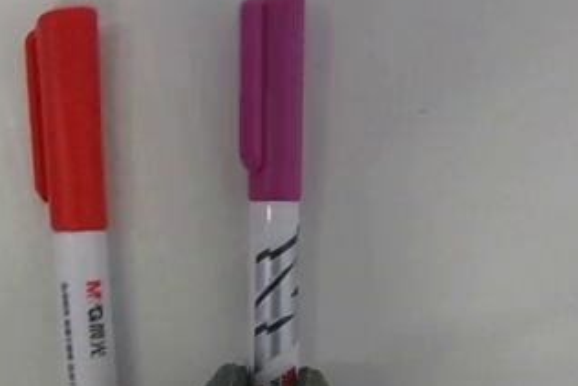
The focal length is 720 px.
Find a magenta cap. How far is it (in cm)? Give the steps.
Position in the image: (275, 17)
Edges: (240, 95), (300, 96)
Apparent size = sqrt((300 - 240)^2 + (96 - 95)^2) = 60 px
Physical size ≈ 1.2 cm
Distance from the camera = focal length * physical size / apparent size = 720 * 1.2 / 60 = 14.4 cm
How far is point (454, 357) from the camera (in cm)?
15.9
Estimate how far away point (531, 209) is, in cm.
15.8
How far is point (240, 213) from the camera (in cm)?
14.9
